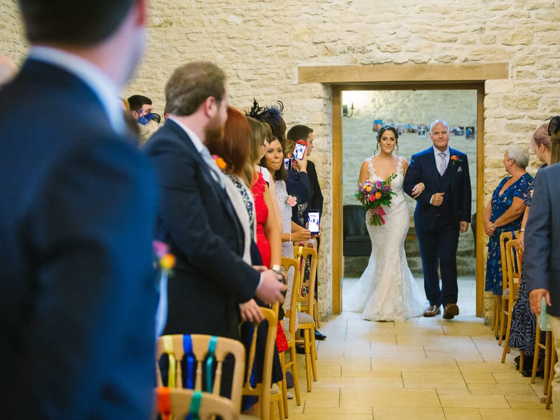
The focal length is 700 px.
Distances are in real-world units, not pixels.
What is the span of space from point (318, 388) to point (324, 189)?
264cm

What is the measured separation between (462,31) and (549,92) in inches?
39.8

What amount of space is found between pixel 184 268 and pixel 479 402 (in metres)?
2.77

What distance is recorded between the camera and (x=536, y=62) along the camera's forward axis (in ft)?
21.6

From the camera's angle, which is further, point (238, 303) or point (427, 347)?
point (427, 347)

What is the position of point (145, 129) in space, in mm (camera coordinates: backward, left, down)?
(-3772, 724, -432)

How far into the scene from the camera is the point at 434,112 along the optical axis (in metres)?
10.2

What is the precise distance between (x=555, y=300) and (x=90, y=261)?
10.3 ft

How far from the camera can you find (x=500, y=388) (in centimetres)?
475

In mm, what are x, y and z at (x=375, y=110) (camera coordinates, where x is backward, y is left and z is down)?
(-10174, -1393, -1453)

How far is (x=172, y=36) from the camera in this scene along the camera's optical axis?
7136 mm

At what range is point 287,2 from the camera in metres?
6.91

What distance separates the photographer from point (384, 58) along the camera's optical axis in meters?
6.81

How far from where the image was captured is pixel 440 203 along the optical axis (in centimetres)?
702

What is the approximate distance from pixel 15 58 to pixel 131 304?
606 centimetres

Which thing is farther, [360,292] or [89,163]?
[360,292]

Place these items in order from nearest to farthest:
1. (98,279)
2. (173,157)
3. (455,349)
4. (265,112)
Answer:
(98,279) → (173,157) → (265,112) → (455,349)

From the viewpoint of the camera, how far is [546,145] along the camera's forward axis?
516 centimetres

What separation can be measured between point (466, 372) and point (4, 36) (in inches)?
187

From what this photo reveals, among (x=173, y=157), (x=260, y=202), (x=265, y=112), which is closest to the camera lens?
(x=173, y=157)

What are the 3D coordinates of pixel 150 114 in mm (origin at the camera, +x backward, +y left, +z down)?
(-4722, 875, -647)

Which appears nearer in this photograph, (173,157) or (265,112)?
(173,157)

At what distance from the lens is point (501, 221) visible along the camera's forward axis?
19.7 feet
